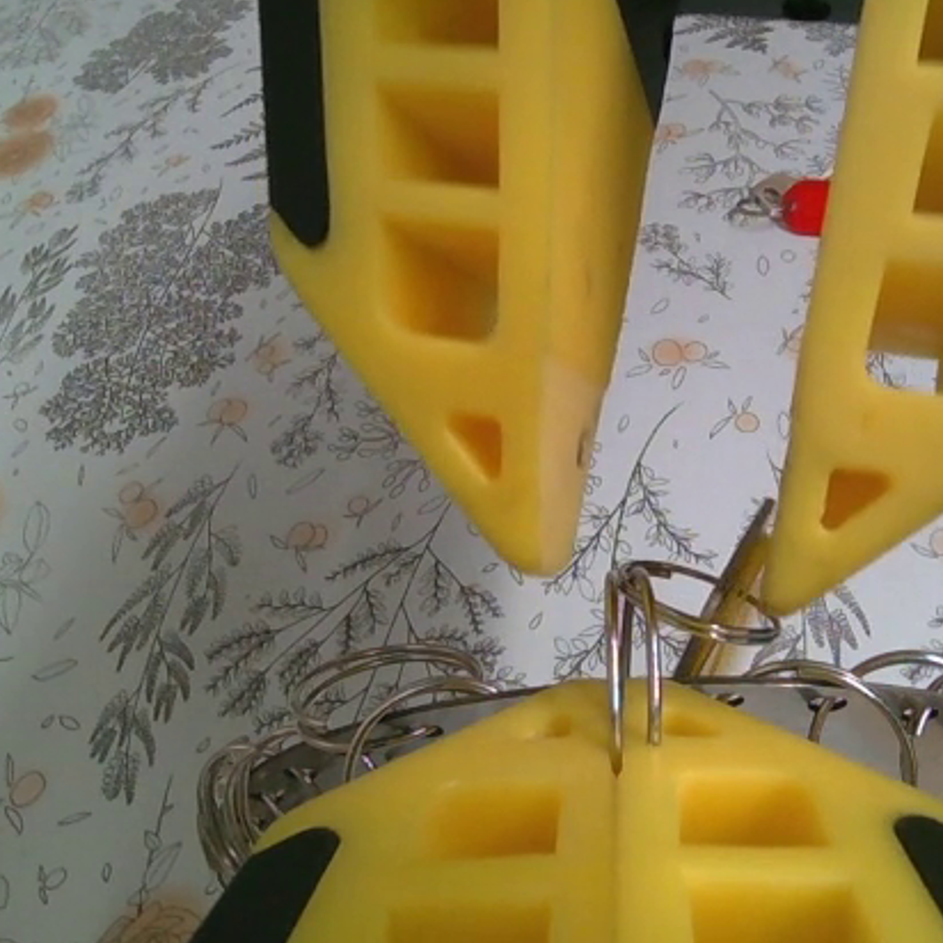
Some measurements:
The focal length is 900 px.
> the depth at the red key?
14.0 in.
> Tell me if the red key is further right than the fingers. True or false?
True
